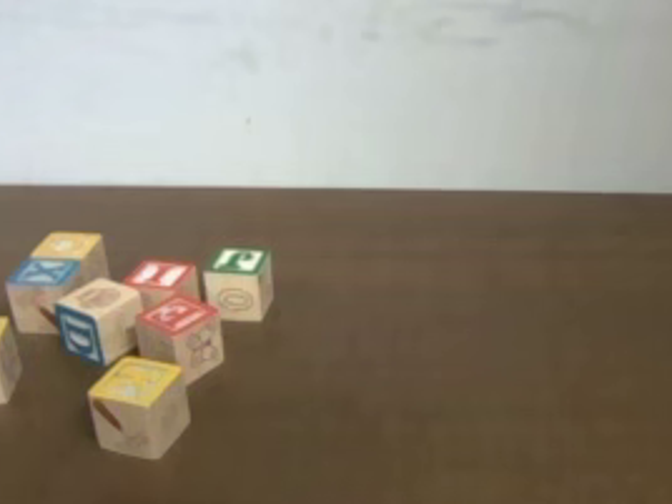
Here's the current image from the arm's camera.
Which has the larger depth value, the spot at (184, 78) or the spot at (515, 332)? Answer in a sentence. That's the spot at (184, 78).
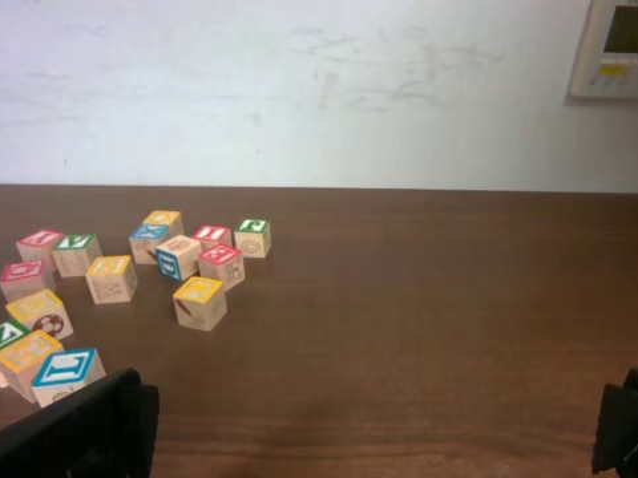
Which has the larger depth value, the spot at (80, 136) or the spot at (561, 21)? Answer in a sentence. That's the spot at (80, 136).
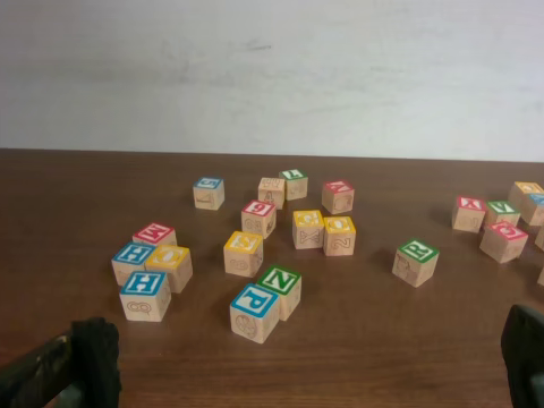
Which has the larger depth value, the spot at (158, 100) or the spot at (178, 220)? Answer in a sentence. That's the spot at (158, 100).
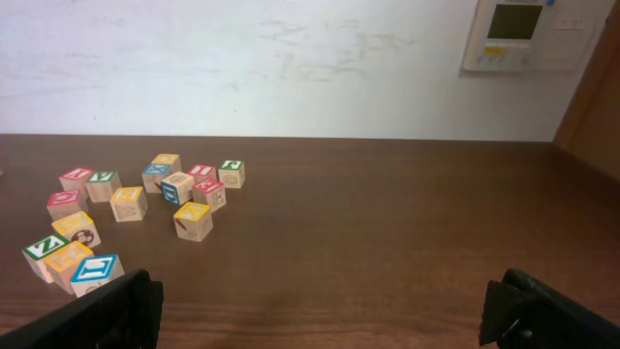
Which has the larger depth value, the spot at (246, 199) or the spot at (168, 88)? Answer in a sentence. That's the spot at (168, 88).
